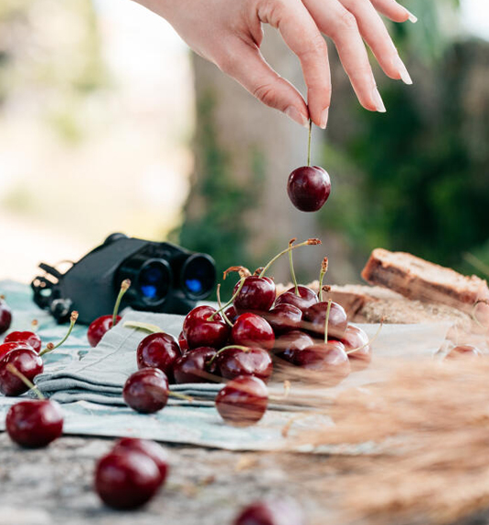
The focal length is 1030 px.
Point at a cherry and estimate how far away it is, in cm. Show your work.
Location: (271, 513)
Endpoints: (236, 518), (302, 512)
Size in the image = √((302 - 236)² + (518 - 512)²) = 66 px
Real size ≈ 2.4 cm
Distance from the camera = focal length · real size / size in the image = 1030 · 2.4 / 66 = 37.5 cm
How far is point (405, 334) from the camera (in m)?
0.592
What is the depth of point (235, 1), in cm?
64.9
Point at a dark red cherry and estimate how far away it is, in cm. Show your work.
Location: (126, 478)
Endpoints: (95, 481), (160, 477)
Size in the image = √((160 - 95)² + (481 - 477)²) = 65 px
Real size ≈ 2.6 cm
Distance from the camera = focal length · real size / size in the image = 1030 · 2.6 / 65 = 41.2 cm
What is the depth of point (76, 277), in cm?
71.9
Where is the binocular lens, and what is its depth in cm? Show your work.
Location: (198, 276)
Endpoints: (195, 298), (202, 255)
Size in the image = √((202 - 195)² + (298 - 255)²) = 44 px
Real size ≈ 3.2 cm
Distance from the camera = focal length · real size / size in the image = 1030 · 3.2 / 44 = 74.9 cm
